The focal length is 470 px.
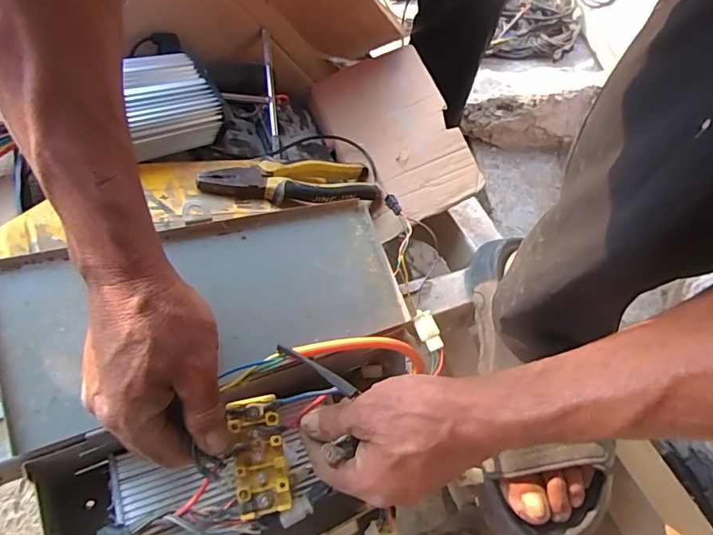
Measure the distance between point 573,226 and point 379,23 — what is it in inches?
16.49

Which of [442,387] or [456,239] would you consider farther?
[456,239]

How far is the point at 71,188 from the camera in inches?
9.33

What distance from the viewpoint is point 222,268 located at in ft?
1.261

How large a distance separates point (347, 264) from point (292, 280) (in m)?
0.058

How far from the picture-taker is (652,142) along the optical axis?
0.217 m

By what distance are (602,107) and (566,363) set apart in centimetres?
14.3

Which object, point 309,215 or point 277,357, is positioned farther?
point 309,215

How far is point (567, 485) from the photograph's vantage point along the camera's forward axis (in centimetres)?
39.0

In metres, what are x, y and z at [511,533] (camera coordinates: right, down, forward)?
(0.125, 0.215, 0.387)

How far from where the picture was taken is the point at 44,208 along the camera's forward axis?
35.4 cm

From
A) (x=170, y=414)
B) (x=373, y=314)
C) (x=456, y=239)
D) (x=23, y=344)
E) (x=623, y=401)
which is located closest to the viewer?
(x=623, y=401)

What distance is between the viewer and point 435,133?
54.5cm

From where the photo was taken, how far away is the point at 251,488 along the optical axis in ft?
1.105

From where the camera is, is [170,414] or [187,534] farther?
[187,534]

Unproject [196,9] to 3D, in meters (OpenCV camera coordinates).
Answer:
(-0.174, -0.281, 0.509)

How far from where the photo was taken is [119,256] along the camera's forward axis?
251 mm

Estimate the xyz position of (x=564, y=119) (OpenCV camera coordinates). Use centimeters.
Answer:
(45.3, -32.4, 104.2)

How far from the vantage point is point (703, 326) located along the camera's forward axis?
230 mm

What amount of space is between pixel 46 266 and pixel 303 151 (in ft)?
1.027

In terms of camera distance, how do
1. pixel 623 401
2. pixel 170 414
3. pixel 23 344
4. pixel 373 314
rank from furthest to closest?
1. pixel 373 314
2. pixel 23 344
3. pixel 170 414
4. pixel 623 401

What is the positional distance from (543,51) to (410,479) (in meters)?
1.033

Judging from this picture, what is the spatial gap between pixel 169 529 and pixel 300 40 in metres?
0.554
